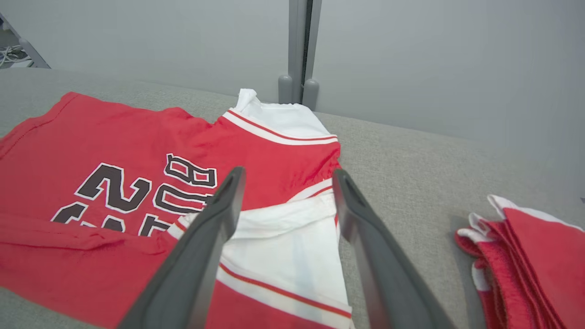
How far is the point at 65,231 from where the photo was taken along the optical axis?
0.648 feet

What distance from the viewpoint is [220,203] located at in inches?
3.30

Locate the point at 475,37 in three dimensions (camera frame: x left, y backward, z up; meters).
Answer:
(-0.351, -0.413, 0.239)

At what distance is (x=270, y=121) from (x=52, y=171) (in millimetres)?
257

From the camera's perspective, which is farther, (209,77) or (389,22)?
(209,77)

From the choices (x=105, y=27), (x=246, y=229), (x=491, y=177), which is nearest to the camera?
(x=246, y=229)

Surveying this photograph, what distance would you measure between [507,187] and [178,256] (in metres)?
0.362

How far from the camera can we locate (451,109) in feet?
1.765

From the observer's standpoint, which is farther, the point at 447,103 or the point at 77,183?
the point at 447,103

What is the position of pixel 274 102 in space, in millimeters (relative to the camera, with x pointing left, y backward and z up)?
(51, -666, 180)

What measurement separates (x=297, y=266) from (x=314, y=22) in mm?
485

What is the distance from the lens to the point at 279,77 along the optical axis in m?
0.600

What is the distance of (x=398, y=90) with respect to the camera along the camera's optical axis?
1.769ft

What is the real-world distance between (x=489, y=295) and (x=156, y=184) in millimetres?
325

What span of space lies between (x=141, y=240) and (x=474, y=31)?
611 millimetres

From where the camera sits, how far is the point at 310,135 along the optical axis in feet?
0.963

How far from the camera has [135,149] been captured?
0.263m

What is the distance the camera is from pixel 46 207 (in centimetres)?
21.3

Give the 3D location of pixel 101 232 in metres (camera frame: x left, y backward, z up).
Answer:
(0.174, -0.198, -0.064)

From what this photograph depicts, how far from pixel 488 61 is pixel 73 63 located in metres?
1.248

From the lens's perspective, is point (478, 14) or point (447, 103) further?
point (447, 103)

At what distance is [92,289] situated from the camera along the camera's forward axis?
0.174 metres

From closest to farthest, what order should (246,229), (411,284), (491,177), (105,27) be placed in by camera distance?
(411,284) < (246,229) < (491,177) < (105,27)
